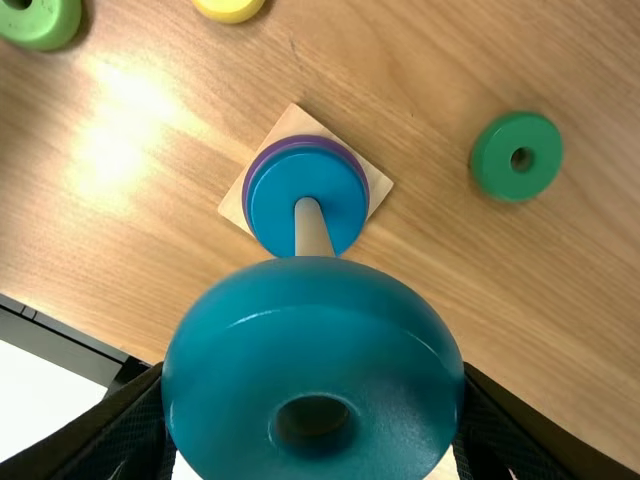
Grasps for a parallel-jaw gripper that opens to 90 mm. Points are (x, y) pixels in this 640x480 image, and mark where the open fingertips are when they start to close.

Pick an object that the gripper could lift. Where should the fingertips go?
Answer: [[492, 212], [529, 95]]

